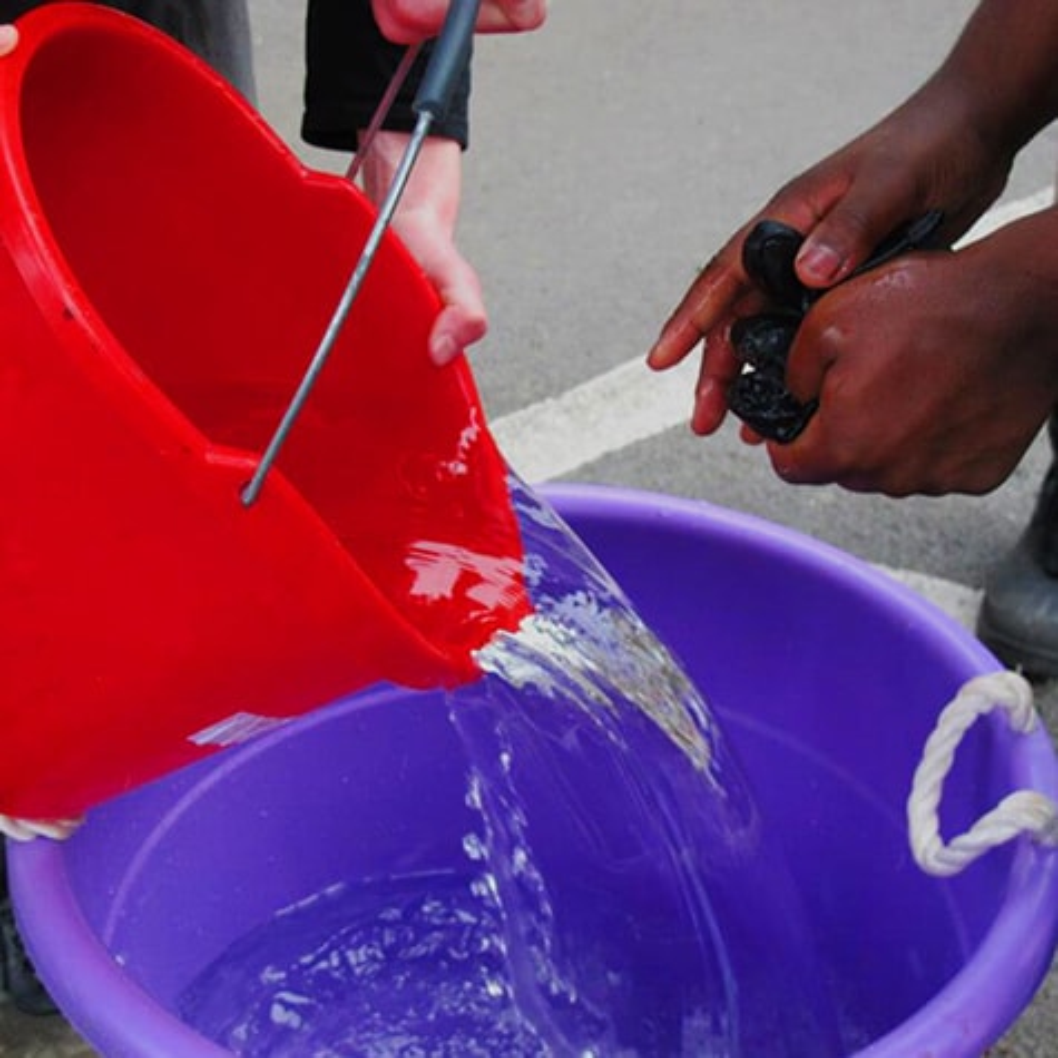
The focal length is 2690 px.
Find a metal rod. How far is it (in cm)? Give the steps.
Location: (344, 308)
Endpoints: (246, 504), (428, 112)
Apparent span = sqrt((428 - 246)**2 + (504 - 112)**2) = 432 px
Physical span ~ 16.0 cm
Distance from the camera = focal length * physical span / apparent span = 2690 * 16.0 / 432 = 99.6 cm
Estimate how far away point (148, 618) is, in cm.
98.9
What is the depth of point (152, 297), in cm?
117.2
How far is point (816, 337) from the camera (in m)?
1.10
